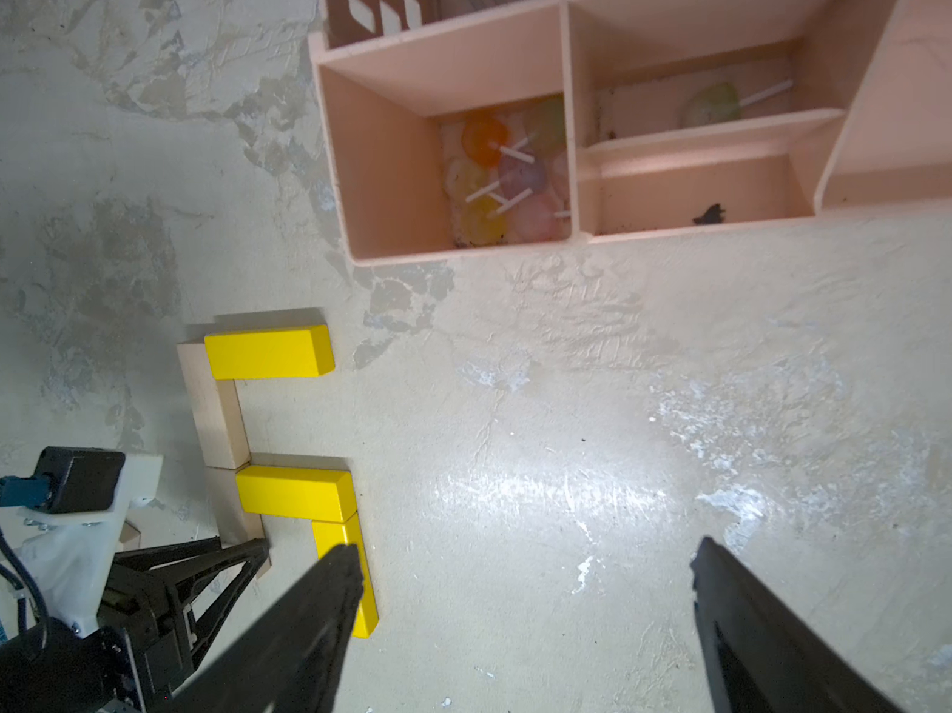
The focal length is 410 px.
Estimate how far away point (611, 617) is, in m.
0.263
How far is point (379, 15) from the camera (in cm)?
16.3
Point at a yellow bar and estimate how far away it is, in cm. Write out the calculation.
Position in the image: (272, 353)
Opposite edges: (267, 330), (271, 378)
Size in the image = √((271 - 267)² + (378 - 330)²) = 48 px
Physical size ≈ 3.0 cm
Depth = focal length × physical size / size in the image = 410 × 3.0 / 48 = 25.6 cm
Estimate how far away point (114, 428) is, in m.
0.357
